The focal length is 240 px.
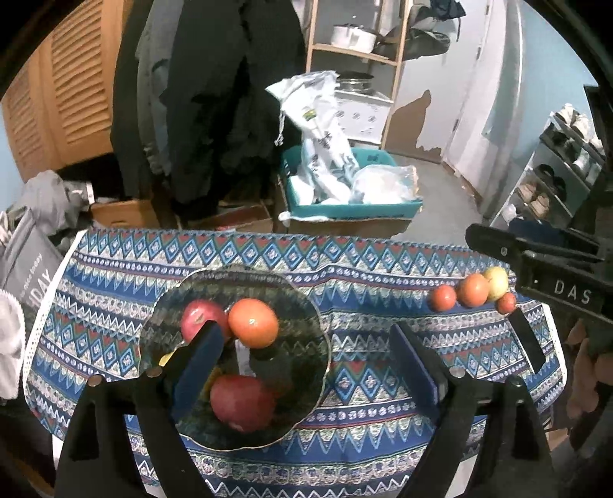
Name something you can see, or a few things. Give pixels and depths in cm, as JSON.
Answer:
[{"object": "bowl", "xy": [306, 307], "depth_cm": 29.5}]

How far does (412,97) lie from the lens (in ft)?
4.042

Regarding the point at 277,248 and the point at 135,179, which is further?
the point at 135,179

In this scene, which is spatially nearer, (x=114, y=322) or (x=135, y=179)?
(x=114, y=322)

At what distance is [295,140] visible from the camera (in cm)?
62.4

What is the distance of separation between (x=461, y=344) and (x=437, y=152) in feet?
5.989

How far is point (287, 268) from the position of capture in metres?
0.381

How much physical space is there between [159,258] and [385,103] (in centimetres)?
75.0

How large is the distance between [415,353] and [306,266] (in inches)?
11.96

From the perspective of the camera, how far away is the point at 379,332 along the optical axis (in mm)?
312

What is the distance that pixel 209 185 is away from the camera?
21.79 inches

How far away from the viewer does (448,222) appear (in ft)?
3.724

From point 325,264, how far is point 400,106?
5.095 feet

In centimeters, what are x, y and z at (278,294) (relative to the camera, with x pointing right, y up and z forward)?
(-3.7, -5.0, 32.4)

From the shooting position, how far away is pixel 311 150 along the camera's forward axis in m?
0.514

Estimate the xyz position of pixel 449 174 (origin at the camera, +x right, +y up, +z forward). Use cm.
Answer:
(117.1, 67.8, 155.3)

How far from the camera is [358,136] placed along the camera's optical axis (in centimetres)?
69.9

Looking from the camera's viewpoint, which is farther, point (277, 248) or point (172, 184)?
point (172, 184)
